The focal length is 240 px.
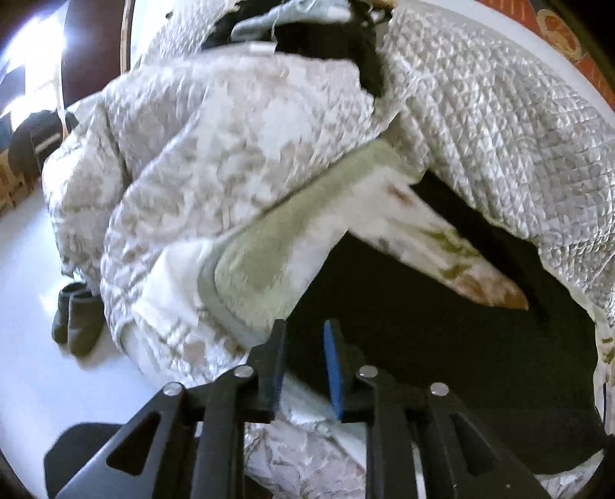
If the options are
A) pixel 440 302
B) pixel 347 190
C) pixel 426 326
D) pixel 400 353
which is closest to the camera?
pixel 400 353

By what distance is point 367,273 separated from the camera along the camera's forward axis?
0.212 metres

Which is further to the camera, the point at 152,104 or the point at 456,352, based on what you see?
the point at 152,104

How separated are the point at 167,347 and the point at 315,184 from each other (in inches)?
9.48

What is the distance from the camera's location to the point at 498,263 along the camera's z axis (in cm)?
27.7

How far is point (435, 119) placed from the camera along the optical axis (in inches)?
14.93

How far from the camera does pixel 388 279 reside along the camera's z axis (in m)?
0.212

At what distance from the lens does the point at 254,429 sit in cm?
12.7

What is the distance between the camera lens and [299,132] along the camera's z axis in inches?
9.51

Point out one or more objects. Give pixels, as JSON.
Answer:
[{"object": "white quilted blanket", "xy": [500, 126]}]

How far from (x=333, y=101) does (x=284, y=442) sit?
0.389 m

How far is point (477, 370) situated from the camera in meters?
0.160

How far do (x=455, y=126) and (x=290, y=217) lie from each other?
0.441 meters

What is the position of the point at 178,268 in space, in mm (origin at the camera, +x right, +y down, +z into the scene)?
(-101, 4, 172)

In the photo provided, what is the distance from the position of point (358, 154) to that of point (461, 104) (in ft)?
0.969

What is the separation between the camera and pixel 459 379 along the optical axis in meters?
0.154

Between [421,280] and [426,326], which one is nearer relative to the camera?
[426,326]

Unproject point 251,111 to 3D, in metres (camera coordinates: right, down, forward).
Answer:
(-0.051, -0.151, 0.195)
